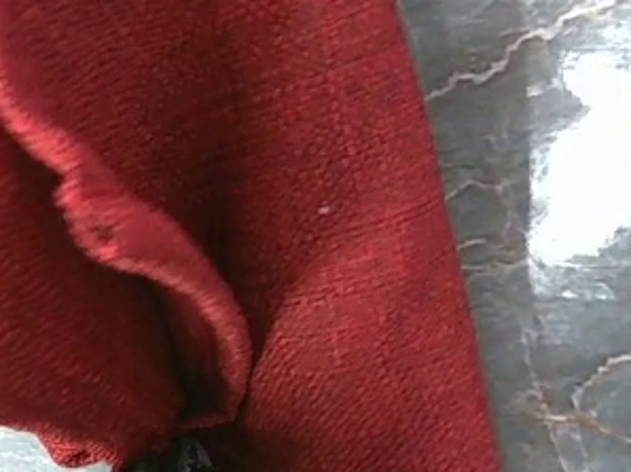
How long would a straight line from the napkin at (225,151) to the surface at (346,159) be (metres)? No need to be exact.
Looks like 0.02 metres.
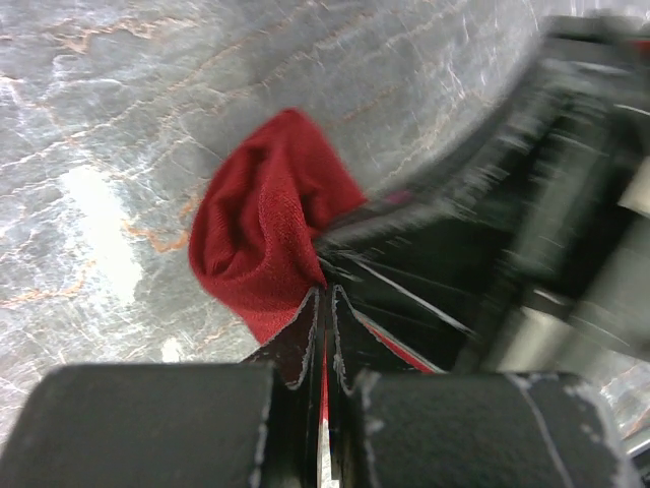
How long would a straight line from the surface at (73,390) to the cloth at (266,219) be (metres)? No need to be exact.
Looks like 0.11 metres.
